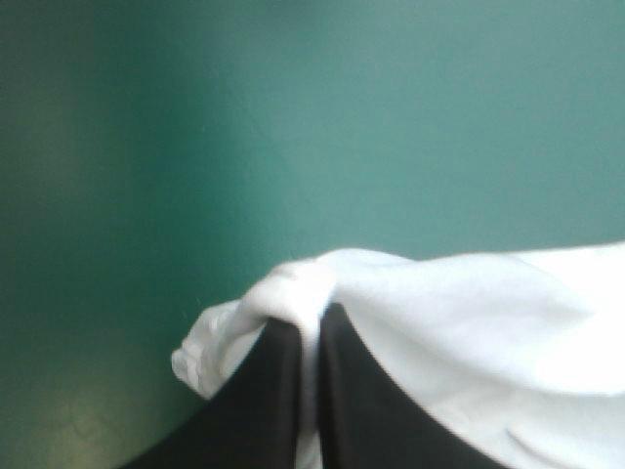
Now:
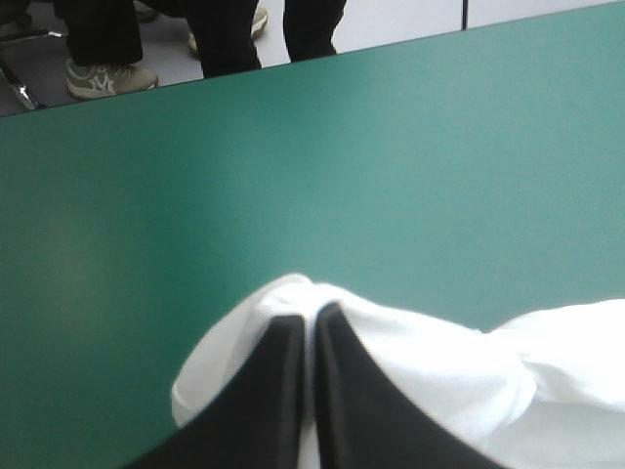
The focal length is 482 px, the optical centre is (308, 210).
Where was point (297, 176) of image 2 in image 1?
out of view
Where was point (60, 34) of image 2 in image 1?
out of view
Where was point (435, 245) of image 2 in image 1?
[423, 53]
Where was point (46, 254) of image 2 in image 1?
out of view
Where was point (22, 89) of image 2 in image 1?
out of view
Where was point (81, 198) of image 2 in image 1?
out of view
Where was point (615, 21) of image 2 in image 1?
out of view
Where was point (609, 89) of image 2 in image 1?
out of view
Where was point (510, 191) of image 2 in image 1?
out of view
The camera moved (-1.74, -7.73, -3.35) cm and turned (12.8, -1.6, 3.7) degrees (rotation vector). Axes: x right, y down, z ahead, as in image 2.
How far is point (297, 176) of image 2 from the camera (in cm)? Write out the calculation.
In image 1: out of view, so can't triangulate
Depth by eye ≈ 49.2 cm
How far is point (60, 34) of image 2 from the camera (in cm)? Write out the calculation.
In image 1: out of view, so can't triangulate
Depth by eye ≈ 168.5 cm
